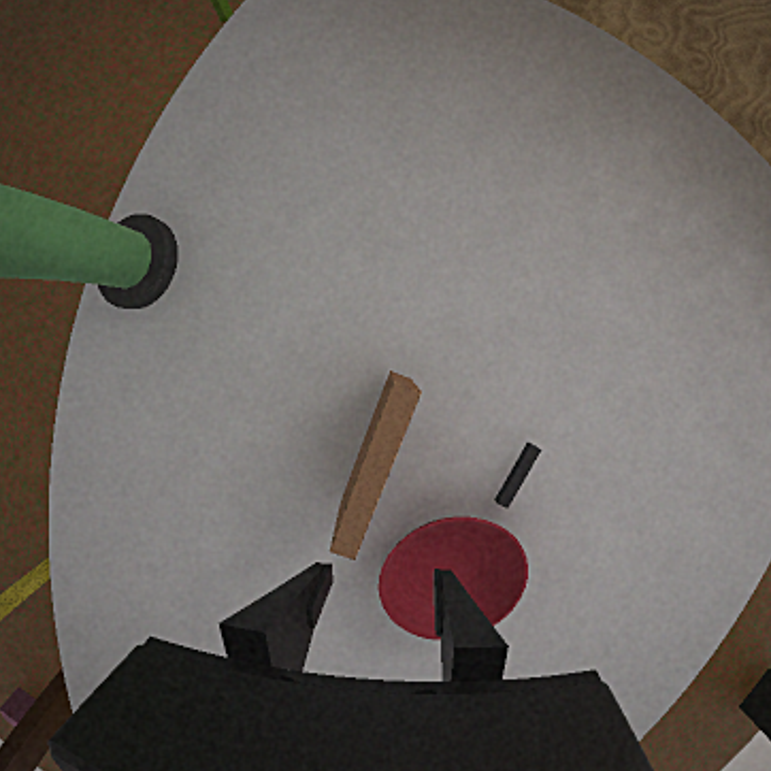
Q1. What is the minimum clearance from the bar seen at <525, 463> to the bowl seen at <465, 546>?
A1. 2 cm.

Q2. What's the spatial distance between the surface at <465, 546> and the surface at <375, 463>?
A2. 17 cm.

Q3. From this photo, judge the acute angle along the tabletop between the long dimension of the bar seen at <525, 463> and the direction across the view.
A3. 63°.

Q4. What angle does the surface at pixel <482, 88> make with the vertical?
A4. 90°.

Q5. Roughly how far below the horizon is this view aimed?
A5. 84°.

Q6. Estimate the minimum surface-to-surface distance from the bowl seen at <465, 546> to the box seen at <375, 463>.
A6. 4 cm.

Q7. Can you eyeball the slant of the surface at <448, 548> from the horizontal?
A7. 0°.

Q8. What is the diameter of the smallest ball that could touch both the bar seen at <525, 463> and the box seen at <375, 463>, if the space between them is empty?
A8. 12 cm.

